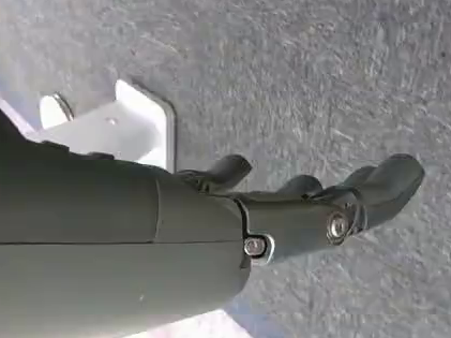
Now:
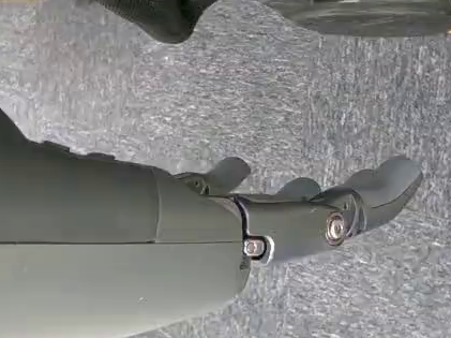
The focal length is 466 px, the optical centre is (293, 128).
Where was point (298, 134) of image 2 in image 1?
[345, 13]
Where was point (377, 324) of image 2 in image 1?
[413, 231]
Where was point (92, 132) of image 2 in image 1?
[141, 5]
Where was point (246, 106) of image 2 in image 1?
out of view
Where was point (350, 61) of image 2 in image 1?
out of view
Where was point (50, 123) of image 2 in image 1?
out of view
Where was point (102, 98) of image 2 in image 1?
out of view
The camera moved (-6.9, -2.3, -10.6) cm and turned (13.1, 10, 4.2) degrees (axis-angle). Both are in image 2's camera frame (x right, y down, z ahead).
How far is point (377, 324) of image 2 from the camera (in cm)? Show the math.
Match in image 1: (413, 231)
Lens distortion: small
With the camera's turn undone = (413, 231) rotated by (-13.1, -10, -4.2) degrees = (346, 339)
Disparity in x = 346 - 377 = -31 px
Pixels from centre = 346 - 293 = 53 px
Depth = (focal length * move right - pixels from centre * move ahead) / disparity = (466 * (-6.9) - 53 * (-10.6)) / (-31) = (-3215.4 - (-561.8)) / (-31) = -2653.6 / (-31) = 85.6 cm
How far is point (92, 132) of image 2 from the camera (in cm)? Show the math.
Match in image 1: (141, 5)
Lens distortion: small
With the camera's turn undone = (141, 5) rotated by (-13.1, -10, -4.2) degrees = (46, 124)
Disparity in x = 46 - 92 = -46 px
Pixels from centre = 46 - 293 = -247 px
Depth = (focal length * move right - pixels from centre * move ahead) / disparity = (466 * (-6.9) - (-247) * (-10.6)) / (-46) = (-3215.4 - 2618.2) / (-46) = -5833.6 / (-46) = 126.8 cm
